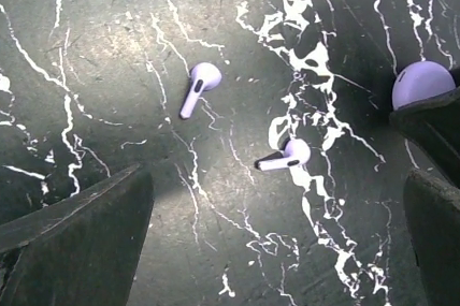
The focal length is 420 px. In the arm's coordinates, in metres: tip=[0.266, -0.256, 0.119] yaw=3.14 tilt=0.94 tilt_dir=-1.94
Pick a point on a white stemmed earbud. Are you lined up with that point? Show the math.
White stemmed earbud: at (206, 77)
Where the gripper would land if lowered straight down: (199, 148)
Offset right in the image ≈ 0.001 m
Offset up in the image ≈ 0.040 m
Image right, in the arm's axes = (cos(yaw), sin(yaw)) = (cos(3.14), sin(3.14)) = (-1.000, 0.002)
Image up, in the arm's axes = (-sin(yaw), cos(yaw)) = (-0.002, -1.000)
Move = offset right × image right + offset up × image up = 0.001 × (-1.000, 0.002) + 0.040 × (-0.002, -1.000) = (-0.001, -0.040) m
Target = tip + move = (0.266, -0.256) + (-0.001, -0.040) = (0.265, -0.296) m
Length of the move = √((-0.001)² + (-0.040)²) = 0.040 m
Lined up (within 0.02 m)? 0.040 ≥ 0.02, so no
